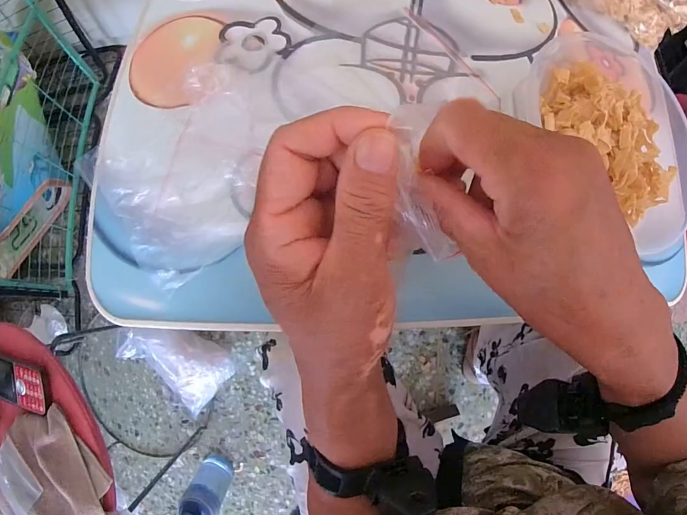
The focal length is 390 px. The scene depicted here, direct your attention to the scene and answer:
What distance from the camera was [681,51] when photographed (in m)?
0.883

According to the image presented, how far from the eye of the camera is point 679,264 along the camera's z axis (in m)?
0.309

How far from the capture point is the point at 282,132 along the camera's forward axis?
0.147 meters

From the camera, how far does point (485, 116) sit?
132 millimetres

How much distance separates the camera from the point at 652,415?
0.515 feet

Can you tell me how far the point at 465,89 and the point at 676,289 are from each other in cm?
31.4

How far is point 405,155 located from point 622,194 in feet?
0.631

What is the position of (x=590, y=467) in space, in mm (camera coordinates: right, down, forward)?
(277, 257, 343)

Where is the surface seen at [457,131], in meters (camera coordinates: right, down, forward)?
(0.042, -0.048, 0.139)

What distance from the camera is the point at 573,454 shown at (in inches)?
13.98

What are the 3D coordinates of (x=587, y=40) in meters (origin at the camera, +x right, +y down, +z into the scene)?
(0.253, -0.244, 0.316)

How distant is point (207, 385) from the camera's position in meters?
0.695

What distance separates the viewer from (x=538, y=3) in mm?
317

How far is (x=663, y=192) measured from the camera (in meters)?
0.225
